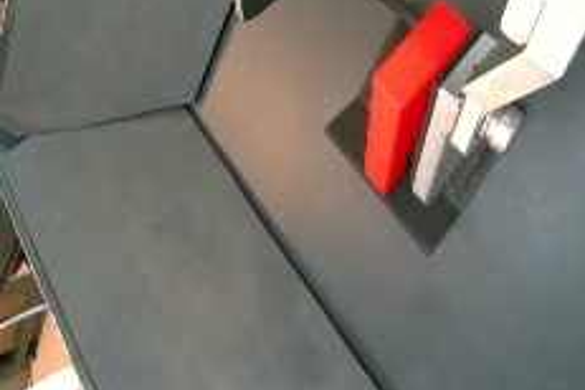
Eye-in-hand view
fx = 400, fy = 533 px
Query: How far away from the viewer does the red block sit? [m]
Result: About 0.228 m.
